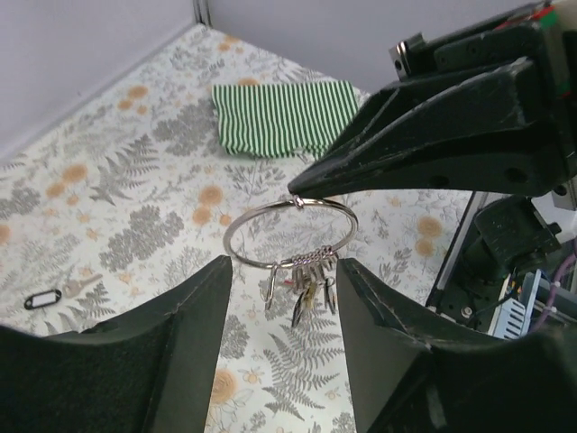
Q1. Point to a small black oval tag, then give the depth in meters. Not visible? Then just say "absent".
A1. (x=41, y=299), 0.48 meters

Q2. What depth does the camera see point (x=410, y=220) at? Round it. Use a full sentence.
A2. Along the camera's viewing axis, point (x=410, y=220) is 0.57 meters out.

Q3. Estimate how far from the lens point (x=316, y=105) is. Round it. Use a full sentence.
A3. The distance between the camera and point (x=316, y=105) comes out to 0.68 meters.

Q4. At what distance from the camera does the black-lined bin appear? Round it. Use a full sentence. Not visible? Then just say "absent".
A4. absent

